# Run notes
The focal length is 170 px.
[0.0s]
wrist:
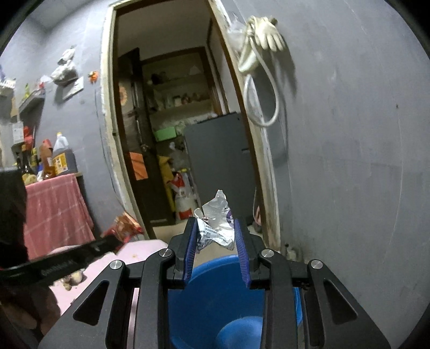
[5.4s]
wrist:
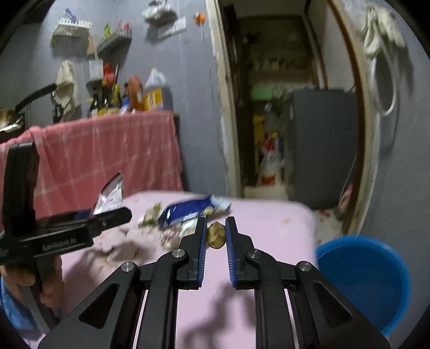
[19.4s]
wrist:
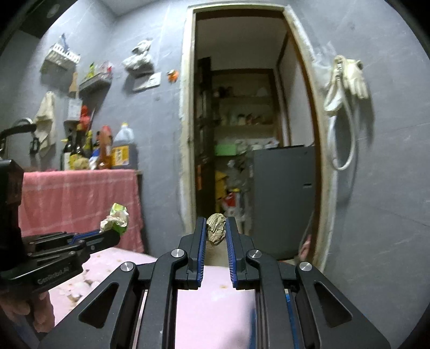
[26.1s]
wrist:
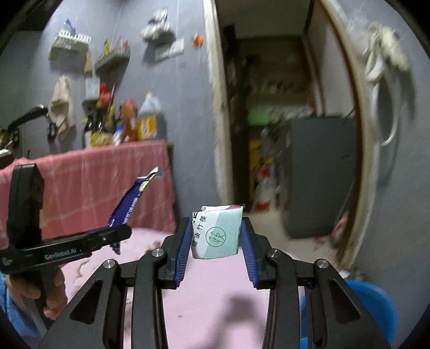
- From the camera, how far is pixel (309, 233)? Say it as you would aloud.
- forty inches
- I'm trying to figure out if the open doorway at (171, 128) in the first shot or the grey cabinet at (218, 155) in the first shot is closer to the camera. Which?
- the grey cabinet
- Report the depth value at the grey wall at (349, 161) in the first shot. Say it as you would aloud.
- fifteen inches
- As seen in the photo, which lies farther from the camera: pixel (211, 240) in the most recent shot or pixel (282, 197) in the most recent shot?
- pixel (282, 197) in the most recent shot
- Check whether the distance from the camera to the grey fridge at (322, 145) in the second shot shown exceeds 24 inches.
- yes
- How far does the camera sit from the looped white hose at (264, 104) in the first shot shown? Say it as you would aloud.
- twenty-eight inches
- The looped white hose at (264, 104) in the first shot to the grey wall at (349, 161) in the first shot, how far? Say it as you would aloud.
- nineteen inches
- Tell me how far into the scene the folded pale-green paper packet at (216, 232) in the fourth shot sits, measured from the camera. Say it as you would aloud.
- four inches
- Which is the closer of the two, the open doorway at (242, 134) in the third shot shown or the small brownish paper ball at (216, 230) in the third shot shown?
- the small brownish paper ball
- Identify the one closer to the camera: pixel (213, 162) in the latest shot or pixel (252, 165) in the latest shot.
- pixel (213, 162) in the latest shot
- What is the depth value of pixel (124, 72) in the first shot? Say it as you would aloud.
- fifty-two inches
